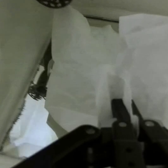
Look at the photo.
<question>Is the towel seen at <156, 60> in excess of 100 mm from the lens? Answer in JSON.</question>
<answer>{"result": true}</answer>
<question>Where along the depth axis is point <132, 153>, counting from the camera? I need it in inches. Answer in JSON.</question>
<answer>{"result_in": 3.7}</answer>
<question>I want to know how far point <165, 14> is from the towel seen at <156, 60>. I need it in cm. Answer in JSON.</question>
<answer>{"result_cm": 15.8}</answer>
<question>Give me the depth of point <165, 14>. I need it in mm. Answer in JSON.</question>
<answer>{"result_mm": 296}</answer>
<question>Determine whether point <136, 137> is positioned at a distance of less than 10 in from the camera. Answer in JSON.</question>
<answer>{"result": true}</answer>
